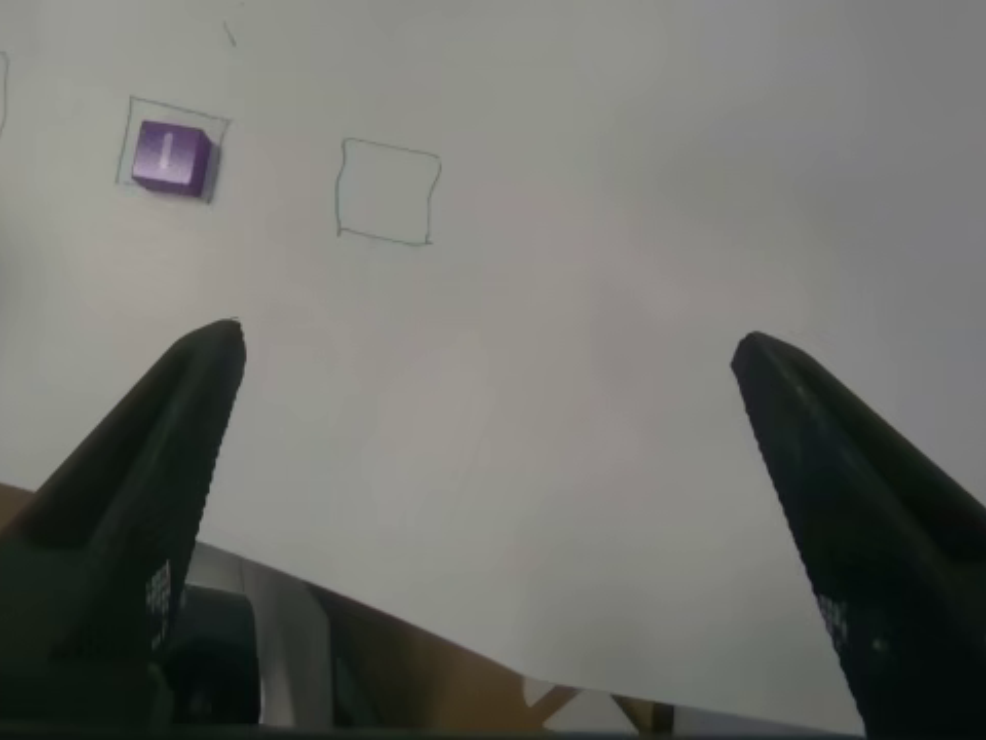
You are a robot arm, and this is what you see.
(1) Would a 0.06 meters slot accommodate the pen-drawn square @ (389,175) widthwise? (Y/N)
Solution: Y
